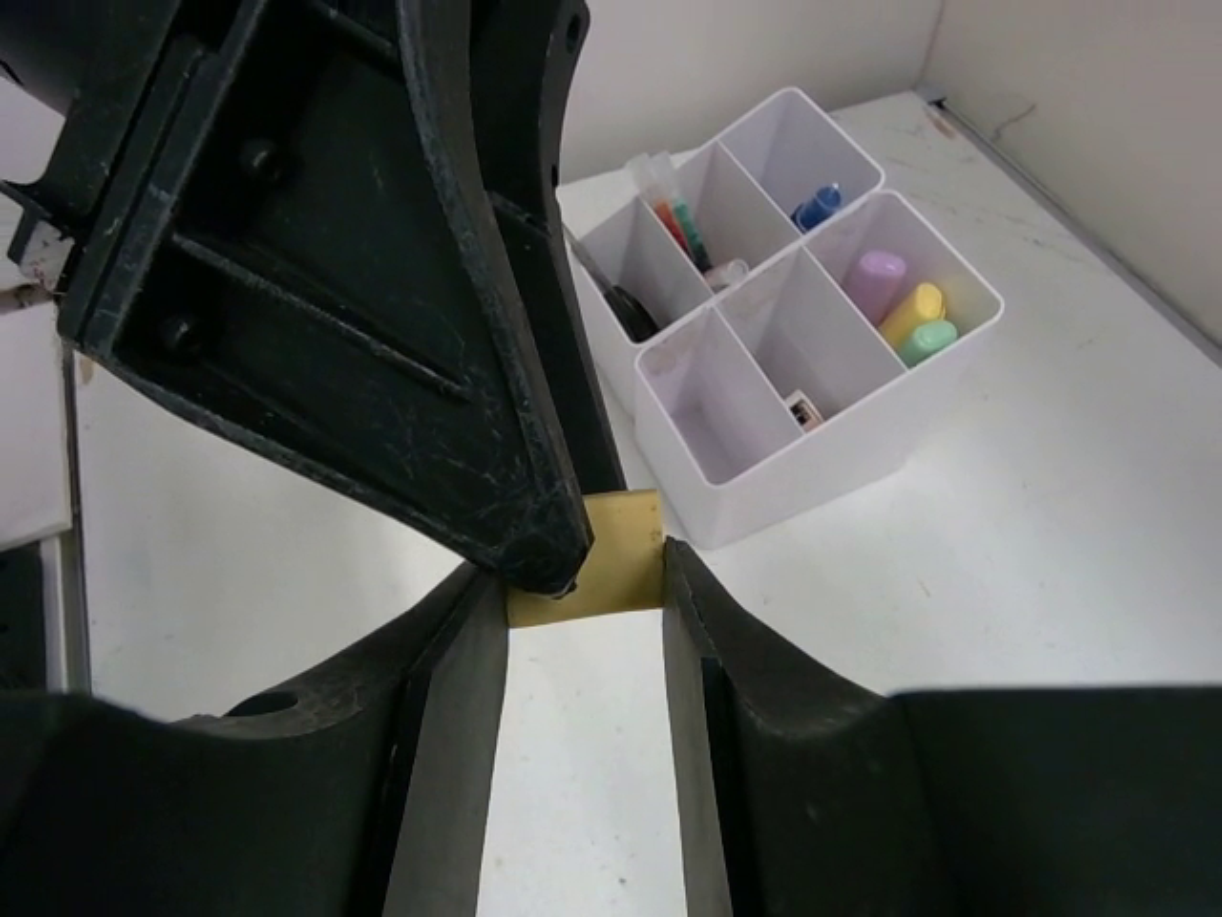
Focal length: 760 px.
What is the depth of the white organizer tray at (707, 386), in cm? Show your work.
Real span ~ 18.4 cm
Edge pixels: (636, 431), (920, 217)
Apparent span = sqrt((920 - 636)**2 + (431 - 217)**2) = 356 px
Depth = focal length * real span / apparent span = 760 * 18.4 / 356 = 39.3 cm
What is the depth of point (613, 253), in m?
0.473
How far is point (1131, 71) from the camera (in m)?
0.519
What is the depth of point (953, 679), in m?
0.382
